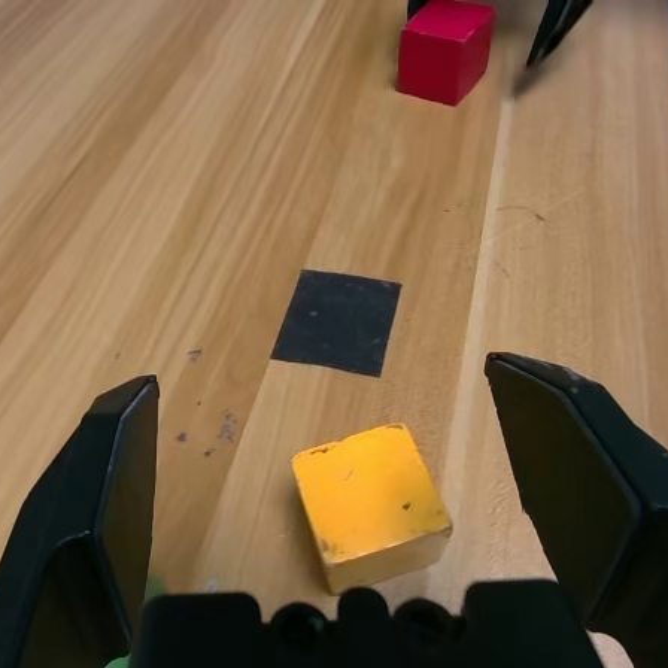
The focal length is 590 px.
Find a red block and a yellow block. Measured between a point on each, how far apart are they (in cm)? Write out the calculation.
Red block: pixel (446, 41), depth ≈ 31.4 cm
Yellow block: pixel (379, 521), depth ≈ 18.7 cm
Difference across the image ≈ 23.2 cm
Depth difference = 31.4 - 18.7 = 12.7 cm
Straight-line distance = √(difference across the image² + depth difference²) = √(23.2² + 12.7²) = 26.4 cm
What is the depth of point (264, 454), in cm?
24.8
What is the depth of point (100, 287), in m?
0.31
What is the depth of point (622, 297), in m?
0.26
